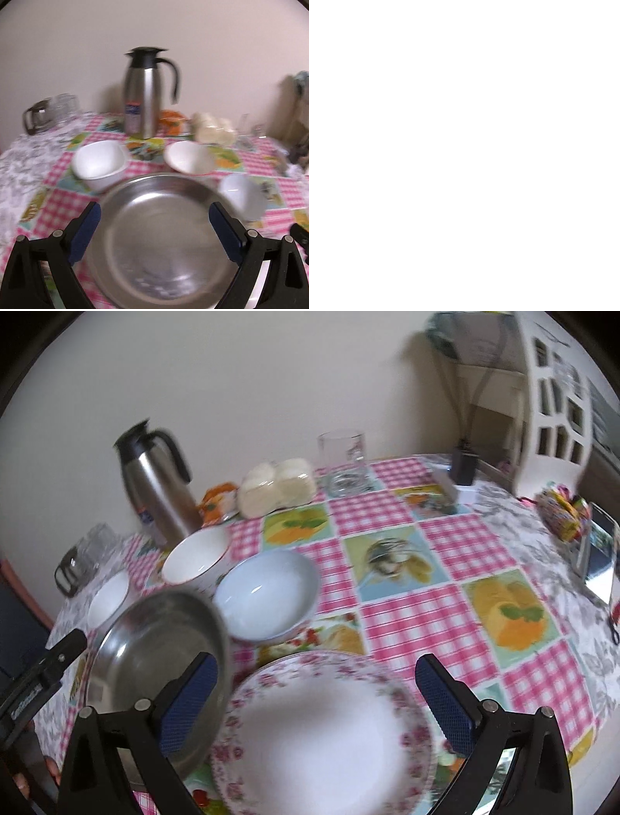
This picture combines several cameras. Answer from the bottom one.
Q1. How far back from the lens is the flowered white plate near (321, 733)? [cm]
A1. approx. 17.4 cm

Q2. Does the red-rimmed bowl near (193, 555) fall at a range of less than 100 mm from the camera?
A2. no

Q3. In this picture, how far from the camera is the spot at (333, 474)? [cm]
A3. approx. 41.1 cm

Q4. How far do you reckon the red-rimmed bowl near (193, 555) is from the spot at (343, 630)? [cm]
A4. approx. 24.8 cm

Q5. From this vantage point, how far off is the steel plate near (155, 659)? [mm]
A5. approx. 229 mm

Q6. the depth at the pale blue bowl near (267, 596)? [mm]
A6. approx. 270 mm

